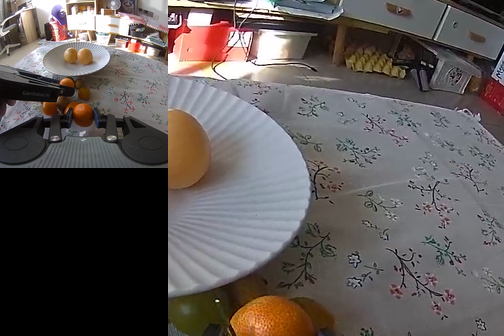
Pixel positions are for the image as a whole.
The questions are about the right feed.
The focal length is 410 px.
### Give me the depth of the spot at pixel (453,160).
About 350 millimetres.

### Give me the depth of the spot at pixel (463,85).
About 1423 millimetres.

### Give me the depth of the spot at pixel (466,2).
About 1206 millimetres.

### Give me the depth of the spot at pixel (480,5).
About 1239 millimetres.

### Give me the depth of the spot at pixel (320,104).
About 346 millimetres.

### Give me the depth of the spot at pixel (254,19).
About 948 millimetres.

